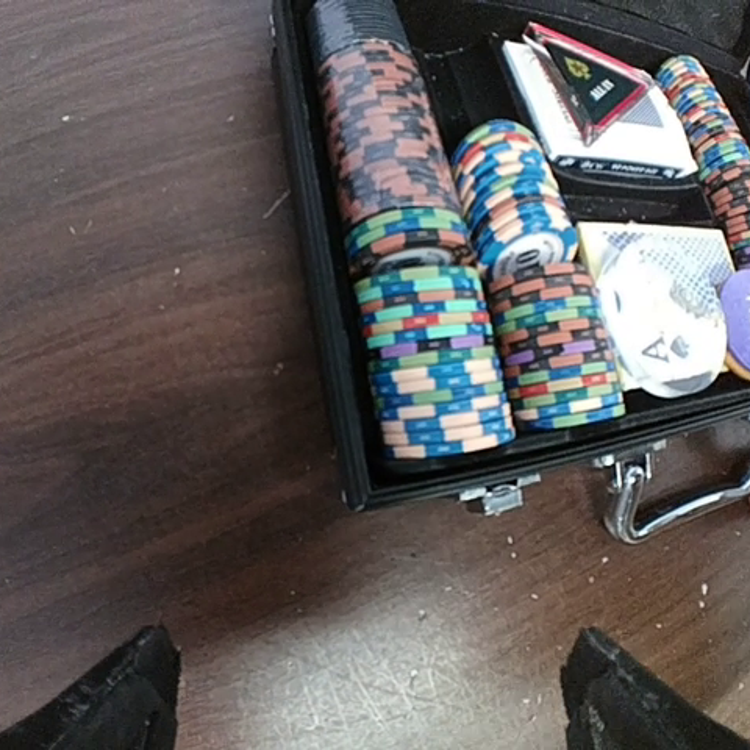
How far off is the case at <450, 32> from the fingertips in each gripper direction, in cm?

right 3.5, up 15.2, forward 18.3

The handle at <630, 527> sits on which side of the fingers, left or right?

right

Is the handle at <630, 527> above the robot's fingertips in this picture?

yes

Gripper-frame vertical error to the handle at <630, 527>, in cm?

down 3.2

